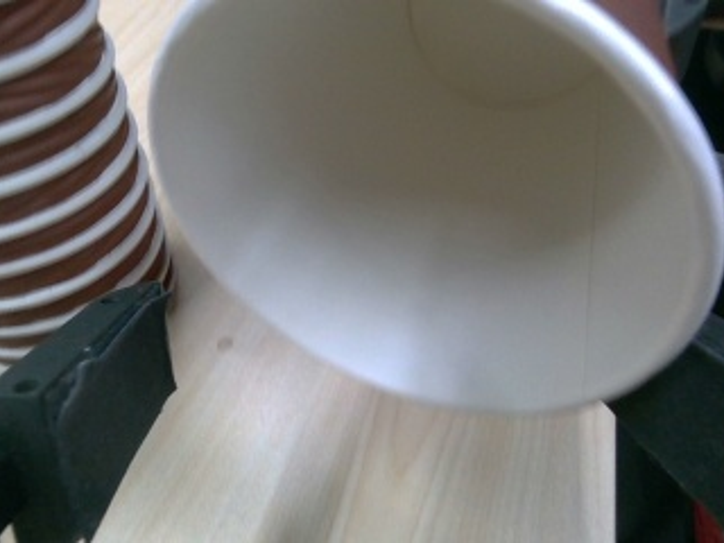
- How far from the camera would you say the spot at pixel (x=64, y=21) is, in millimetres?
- Close to 116 millimetres.
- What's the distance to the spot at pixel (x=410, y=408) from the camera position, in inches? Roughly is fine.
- The spot at pixel (x=410, y=408) sits about 7 inches away.
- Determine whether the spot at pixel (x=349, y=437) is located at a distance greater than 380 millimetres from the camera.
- No
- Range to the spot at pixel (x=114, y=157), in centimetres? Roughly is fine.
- Close to 15 centimetres.
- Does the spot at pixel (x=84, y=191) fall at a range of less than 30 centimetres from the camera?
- Yes
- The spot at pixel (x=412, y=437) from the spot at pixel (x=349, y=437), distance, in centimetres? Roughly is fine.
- About 2 centimetres apart.
